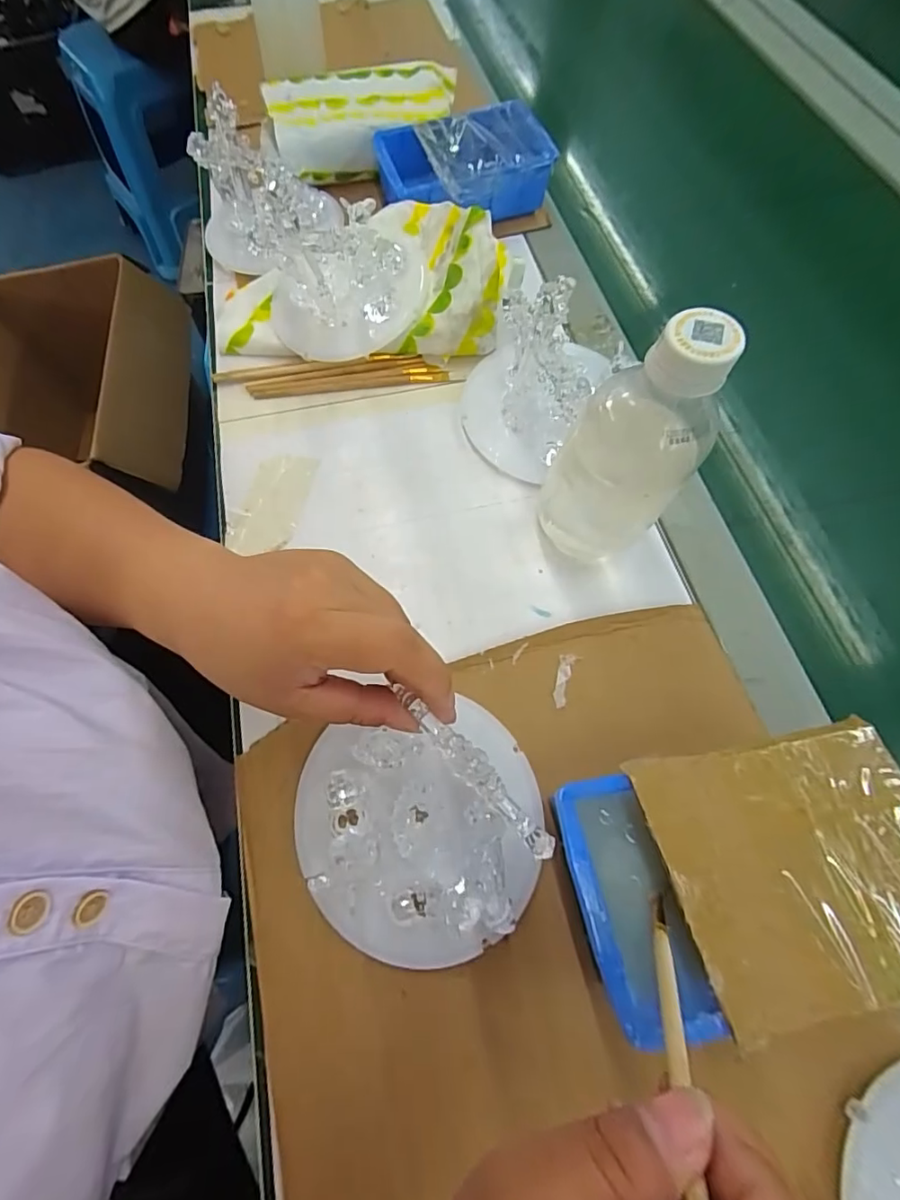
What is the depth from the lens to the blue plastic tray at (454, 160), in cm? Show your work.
Edges: (381, 189), (557, 149)
Real size across the view ≈ 16.2 cm
Size in the image = sqrt((557 - 381)^2 + (189 - 149)^2) = 180 px
Focal length ≈ 540 px
Distance from the camera = focal length * real size / size in the image = 540 * 16.2 / 180 = 48.6 cm
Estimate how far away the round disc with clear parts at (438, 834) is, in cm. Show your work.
Edges: (458, 698), (457, 967)
Real size across the view ≈ 14.0 cm
Size in the image = sqrt((458 - 457)^2 + (967 - 698)^2) = 269 px
Distance from the camera = focal length * real size / size in the image = 540 * 14.0 / 269 = 28.1 cm
